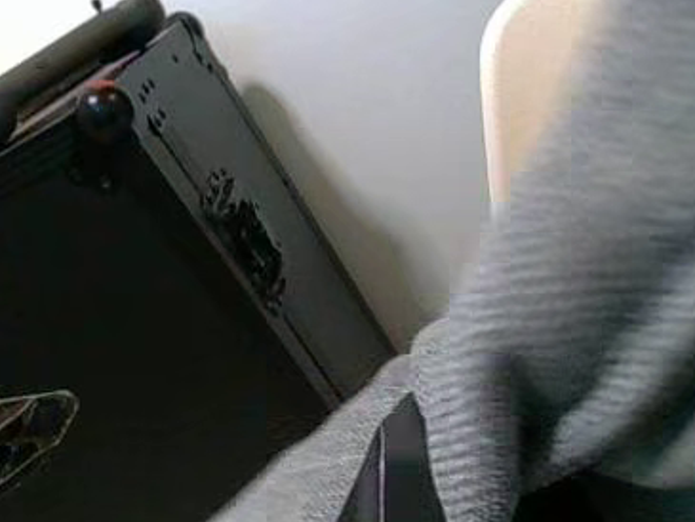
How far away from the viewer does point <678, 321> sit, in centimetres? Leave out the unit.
6.3
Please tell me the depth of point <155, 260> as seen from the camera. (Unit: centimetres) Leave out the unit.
58.1
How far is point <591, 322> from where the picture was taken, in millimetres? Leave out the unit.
65
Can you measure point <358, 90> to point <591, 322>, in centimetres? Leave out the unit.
84.9
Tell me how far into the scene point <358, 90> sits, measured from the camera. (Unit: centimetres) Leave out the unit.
89.1
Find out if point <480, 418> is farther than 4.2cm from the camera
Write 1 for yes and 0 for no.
1
